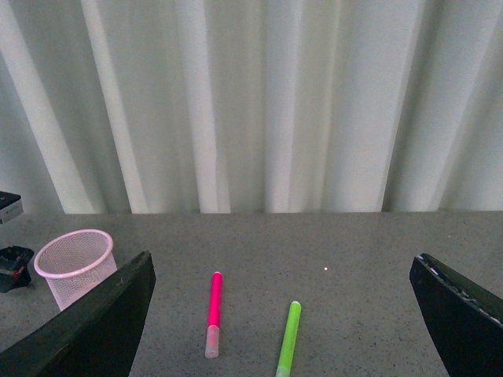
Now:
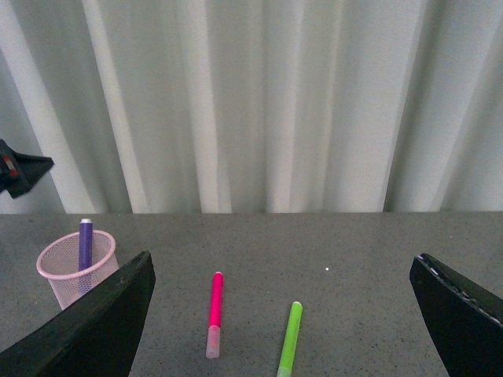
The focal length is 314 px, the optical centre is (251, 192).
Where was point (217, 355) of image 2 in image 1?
[216, 355]
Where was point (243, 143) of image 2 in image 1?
[242, 143]
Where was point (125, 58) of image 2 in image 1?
[124, 58]
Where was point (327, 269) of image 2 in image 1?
[326, 268]
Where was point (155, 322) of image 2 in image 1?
[154, 322]
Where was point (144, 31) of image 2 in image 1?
[142, 32]
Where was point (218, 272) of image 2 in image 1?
[217, 272]
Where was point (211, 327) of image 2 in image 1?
[210, 326]
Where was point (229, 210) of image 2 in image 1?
[228, 211]
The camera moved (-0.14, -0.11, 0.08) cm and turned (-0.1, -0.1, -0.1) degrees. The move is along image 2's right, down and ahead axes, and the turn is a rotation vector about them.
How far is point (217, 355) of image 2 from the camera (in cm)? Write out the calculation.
Same point in image 1: (216, 355)
Lens distortion: small
Corrected for the turn = (216, 355) rotated by (0.1, 0.1, 0.1) degrees = (216, 354)
Shift in x = 216 - 217 = -1 px, too small to triangulate
Depth ≈ 37.1 cm
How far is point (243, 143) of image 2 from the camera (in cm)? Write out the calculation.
Same point in image 1: (242, 143)
Lens distortion: small
Corrected for the turn = (242, 143) rotated by (0.1, 0.1, 0.1) degrees = (243, 142)
Shift in y = 142 - 143 = -1 px, too small to triangulate
Depth ≈ 61.4 cm
